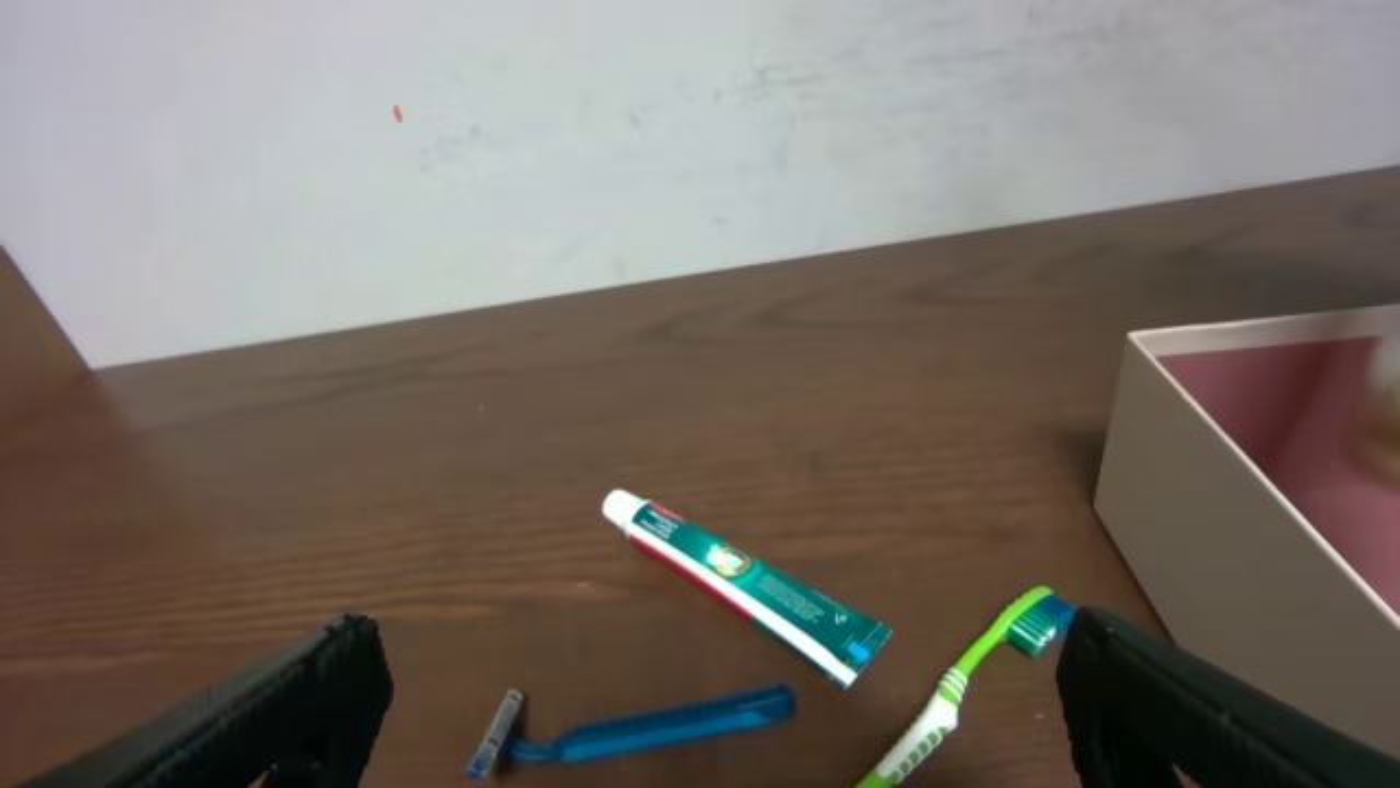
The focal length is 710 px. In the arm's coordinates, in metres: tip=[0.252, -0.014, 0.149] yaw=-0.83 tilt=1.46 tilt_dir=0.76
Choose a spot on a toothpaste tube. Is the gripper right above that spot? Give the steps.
Toothpaste tube: pixel (838, 638)
Going straight down, the gripper lands: below the image
Gap right in the image ≈ 0.033 m
Gap up in the image ≈ 0.120 m
Image right, in the arm's axes = (cos(yaw), sin(yaw)) = (cos(-0.83), sin(-0.83)) = (0.675, -0.738)
Image up, in the arm's axes = (-sin(yaw), cos(yaw)) = (0.738, 0.675)
Move = gap right × image right + gap up × image up = 0.033 × (0.675, -0.738) + 0.120 × (0.738, 0.675) = (0.111, 0.057) m
Target = tip + move = (0.252, -0.014) + (0.111, 0.057) = (0.363, 0.043) m
Length of the move = √(0.111² + 0.057²) = 0.125 m
Lined up (within 0.02 m)? 0.125 ≥ 0.02, so no
